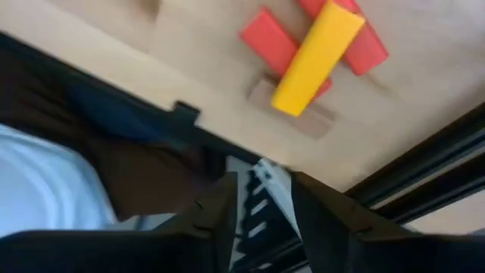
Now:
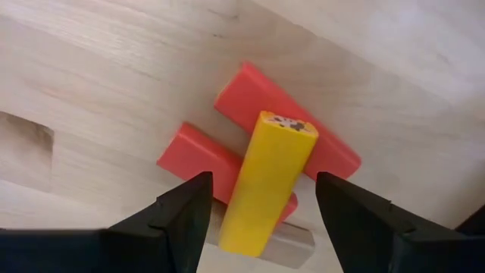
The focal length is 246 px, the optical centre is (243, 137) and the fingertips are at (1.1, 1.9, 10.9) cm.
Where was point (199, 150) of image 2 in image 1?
[274, 27]
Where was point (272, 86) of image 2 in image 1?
out of view
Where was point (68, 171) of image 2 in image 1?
[165, 38]
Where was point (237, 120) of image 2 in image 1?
[306, 4]
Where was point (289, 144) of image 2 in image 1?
[342, 27]
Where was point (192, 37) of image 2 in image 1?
out of view
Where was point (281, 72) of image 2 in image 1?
out of view
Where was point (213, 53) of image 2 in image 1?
out of view
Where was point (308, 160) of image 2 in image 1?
[349, 46]
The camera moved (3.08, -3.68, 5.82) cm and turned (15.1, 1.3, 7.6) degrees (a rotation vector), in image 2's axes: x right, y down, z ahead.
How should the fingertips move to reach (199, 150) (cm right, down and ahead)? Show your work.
Match in image 1: (274, 27)
Lens distortion: small
With the camera's turn undone = (274, 27) rotated by (-15.1, -1.3, -7.6) degrees = (257, 96)
Parallax in x = 257 − 199 = 58 px
Pixels from centre = 257 − 243 = 14 px
Depth = (focal length × move right − pixels from centre × move ahead) ÷ parallax = (246 × 3.08 − 14 × 5.82) ÷ 58 = (757.68 − 81.48) ÷ 58 = 676.2 ÷ 58 = 11.7 cm
Right of the camera = (x − centre x) × depth ÷ focal length = (199 − 243) × 11.7 ÷ 246 = -2.1 cm
Down from the camera = (y − centre y) × depth ÷ focal length = (150 − 137) × 11.7 ÷ 246 = 0.6 cm
From the fingertips = (right, down, depth) − fingertips = (-2.1, 0.6, 11.7) − (1.1, 1.9, 10.9) = (-3.2, -1.3, 0.8) cm
Between the fingers? maybe
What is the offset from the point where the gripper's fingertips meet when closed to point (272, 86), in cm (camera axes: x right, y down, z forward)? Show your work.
Match in image 1: out of view, so can't triangulate
Depth ≈ 10.9 cm
Right of the camera = (x − centre x) × depth ÷ focal length = (272 − 243) × 10.9 ÷ 246 = 1.3 cm
Down from the camera = (y − centre y) × depth ÷ focal length = (86 − 137) × 10.9 ÷ 246 = -2.3 cm
From the fingertips = (right, down, depth) − fingertips = (1.3, -2.3, 10.9) − (1.1, 1.9, 10.9) = (0.2, -4.2, 0.0) cm
Between the fingers? no
